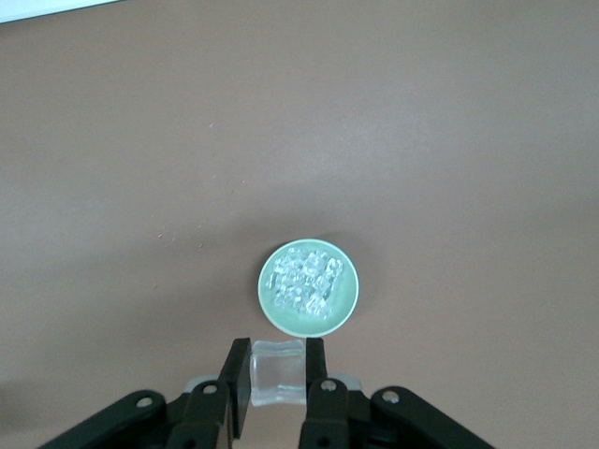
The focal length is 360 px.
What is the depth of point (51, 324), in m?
0.540
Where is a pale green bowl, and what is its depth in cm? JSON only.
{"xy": [302, 326], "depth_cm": 51.0}
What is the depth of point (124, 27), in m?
0.499
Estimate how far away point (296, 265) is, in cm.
51.0
